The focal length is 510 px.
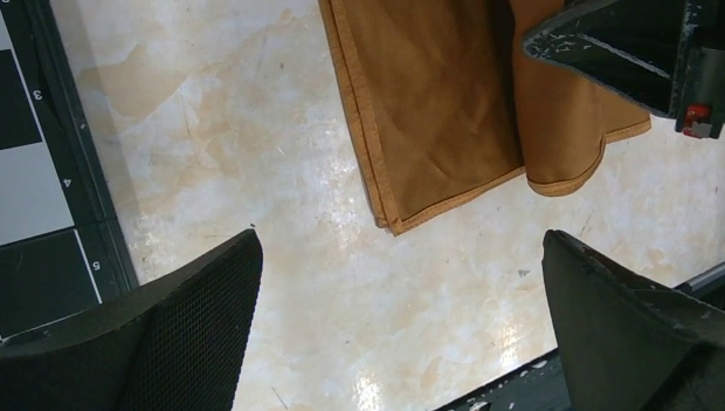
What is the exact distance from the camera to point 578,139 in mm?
290

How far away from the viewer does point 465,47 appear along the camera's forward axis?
30.4 cm

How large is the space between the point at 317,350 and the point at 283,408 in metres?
0.038

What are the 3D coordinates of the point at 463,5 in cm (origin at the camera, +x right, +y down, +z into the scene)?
(6.2, -12.2, 29.7)

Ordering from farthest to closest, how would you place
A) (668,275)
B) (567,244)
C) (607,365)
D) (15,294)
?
(668,275) → (15,294) → (567,244) → (607,365)

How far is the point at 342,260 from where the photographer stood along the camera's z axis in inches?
11.82

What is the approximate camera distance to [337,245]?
297 millimetres

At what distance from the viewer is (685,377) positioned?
0.072m

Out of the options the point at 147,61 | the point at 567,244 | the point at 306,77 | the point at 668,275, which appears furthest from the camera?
the point at 668,275

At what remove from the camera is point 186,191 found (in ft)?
0.828

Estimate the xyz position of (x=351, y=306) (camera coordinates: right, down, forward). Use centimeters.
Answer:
(-0.6, 6.0, 31.0)

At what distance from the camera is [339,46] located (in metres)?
0.269

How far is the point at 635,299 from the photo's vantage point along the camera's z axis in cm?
9.0

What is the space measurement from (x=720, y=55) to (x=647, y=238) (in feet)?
1.053

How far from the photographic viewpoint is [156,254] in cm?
25.3

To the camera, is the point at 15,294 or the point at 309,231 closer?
the point at 15,294

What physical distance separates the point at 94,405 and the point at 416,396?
30.5 centimetres

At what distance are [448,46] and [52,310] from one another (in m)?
0.241

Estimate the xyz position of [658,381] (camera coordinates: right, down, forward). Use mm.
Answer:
(48, 29, 80)

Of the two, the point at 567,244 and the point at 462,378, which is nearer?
the point at 567,244

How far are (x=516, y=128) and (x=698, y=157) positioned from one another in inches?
9.48

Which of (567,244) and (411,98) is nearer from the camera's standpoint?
(567,244)

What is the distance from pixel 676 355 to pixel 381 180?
9.02 inches
